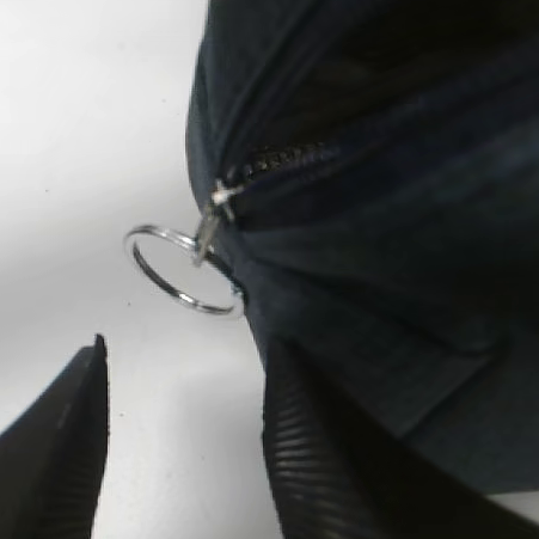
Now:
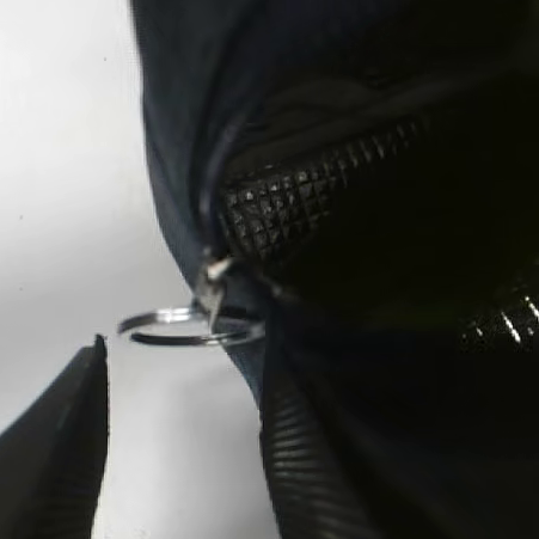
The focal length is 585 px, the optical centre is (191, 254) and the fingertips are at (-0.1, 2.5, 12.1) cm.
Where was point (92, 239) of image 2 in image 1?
[115, 210]
